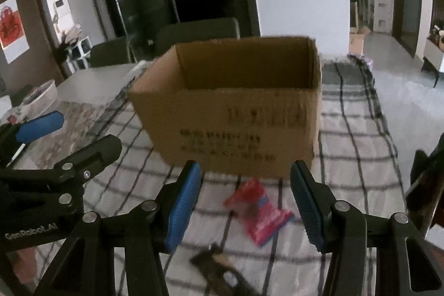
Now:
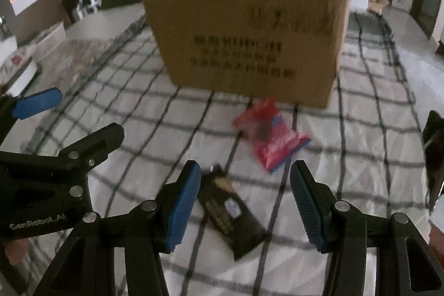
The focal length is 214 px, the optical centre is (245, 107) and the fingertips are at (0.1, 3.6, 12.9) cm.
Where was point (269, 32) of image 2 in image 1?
[248, 127]
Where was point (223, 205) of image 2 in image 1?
[222, 277]
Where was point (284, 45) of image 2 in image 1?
[262, 137]
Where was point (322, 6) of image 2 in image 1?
[294, 104]
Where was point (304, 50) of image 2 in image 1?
[282, 140]
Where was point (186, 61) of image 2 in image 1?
[175, 148]
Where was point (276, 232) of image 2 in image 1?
[269, 294]
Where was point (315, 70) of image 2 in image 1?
[293, 154]
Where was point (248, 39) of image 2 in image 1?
[230, 133]
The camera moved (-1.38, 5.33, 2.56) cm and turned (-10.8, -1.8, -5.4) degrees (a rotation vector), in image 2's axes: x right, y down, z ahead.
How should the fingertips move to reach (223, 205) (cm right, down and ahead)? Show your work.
In image 1: (222, 277)
Lens distortion: too large to triangulate
Depth by eye ≈ 18.1 cm
Right of the camera ≈ -2.0 cm
Down from the camera ≈ 9.0 cm
From the fingertips = (right, down, depth) − fingertips = (-2.0, 9.0, 18.1) − (0.1, 3.6, 12.9) = (-2.1, 5.4, 5.2) cm
Between the fingers? no
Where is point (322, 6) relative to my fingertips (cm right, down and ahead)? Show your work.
In image 1: (294, 104)
Lens distortion: too large to triangulate
Depth by eye ≈ 16.2 cm
Right of the camera ≈ 6.7 cm
Down from the camera ≈ -8.8 cm
From the fingertips = (right, down, depth) − fingertips = (6.7, -8.8, 16.2) − (0.1, 3.6, 12.9) = (6.6, -12.4, 3.3) cm
Between the fingers? no
